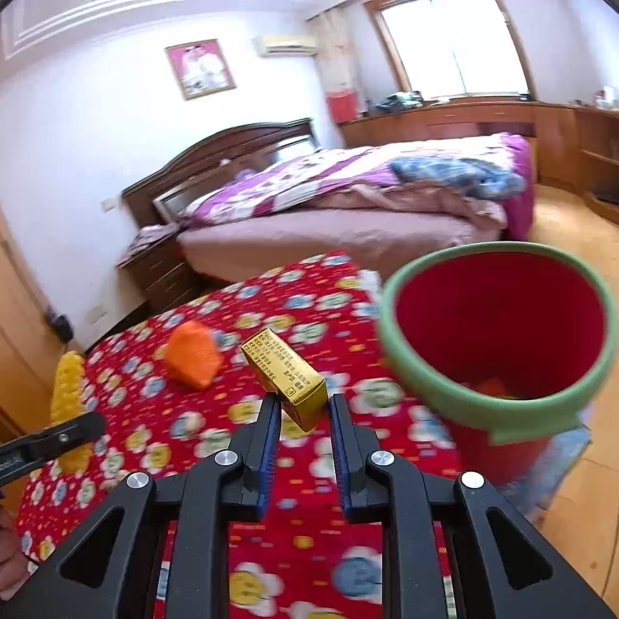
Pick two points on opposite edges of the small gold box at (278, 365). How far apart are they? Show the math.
True size ≈ 4.6 cm
Edges: (253, 335), (321, 416)
Size in pixels = √((321 - 253)² + (416 - 335)²) = 106 px
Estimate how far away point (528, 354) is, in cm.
32.0
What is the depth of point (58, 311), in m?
1.603
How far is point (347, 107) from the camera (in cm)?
279.0
